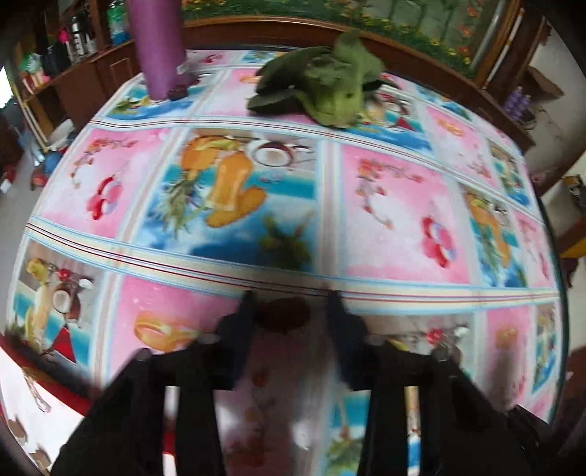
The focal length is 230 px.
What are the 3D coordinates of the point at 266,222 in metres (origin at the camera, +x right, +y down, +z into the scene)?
(-0.016, -0.013, 0.149)

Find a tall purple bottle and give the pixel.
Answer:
(159, 48)

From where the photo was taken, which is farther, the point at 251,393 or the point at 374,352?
the point at 251,393

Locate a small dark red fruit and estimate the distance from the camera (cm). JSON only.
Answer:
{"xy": [284, 315], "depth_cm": 12.4}

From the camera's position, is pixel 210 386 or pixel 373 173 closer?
pixel 210 386

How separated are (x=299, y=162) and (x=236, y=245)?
8.6 centimetres

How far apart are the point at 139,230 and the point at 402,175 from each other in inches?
8.84

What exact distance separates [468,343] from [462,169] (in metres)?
0.209

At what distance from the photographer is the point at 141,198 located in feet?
0.478

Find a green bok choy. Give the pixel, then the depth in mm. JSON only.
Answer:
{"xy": [322, 85], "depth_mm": 148}

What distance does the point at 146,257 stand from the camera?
0.419ft

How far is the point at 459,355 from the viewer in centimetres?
12.0

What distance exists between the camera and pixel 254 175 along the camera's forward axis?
164 mm

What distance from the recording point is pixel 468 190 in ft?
0.650

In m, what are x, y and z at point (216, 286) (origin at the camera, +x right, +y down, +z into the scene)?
(-0.044, 0.027, 0.127)

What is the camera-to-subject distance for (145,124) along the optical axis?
18.3 centimetres

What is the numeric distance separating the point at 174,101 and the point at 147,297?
0.728 ft

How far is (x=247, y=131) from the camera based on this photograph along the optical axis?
18.5 cm

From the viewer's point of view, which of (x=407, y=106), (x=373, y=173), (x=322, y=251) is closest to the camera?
(x=322, y=251)

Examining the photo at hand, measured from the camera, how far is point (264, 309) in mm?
124
